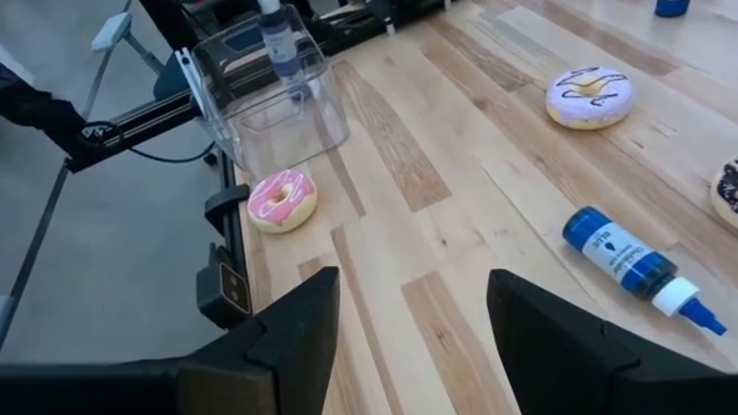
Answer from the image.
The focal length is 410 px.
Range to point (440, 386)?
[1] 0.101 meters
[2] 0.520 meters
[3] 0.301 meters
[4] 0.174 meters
3
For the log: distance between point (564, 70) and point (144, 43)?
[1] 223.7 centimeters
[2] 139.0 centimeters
1
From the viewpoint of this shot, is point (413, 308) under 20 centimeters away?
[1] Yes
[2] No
2
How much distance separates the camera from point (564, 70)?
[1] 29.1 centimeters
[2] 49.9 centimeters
2
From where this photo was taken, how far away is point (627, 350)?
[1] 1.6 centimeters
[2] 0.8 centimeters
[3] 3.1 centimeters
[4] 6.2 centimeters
4
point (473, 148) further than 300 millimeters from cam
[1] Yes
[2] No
1
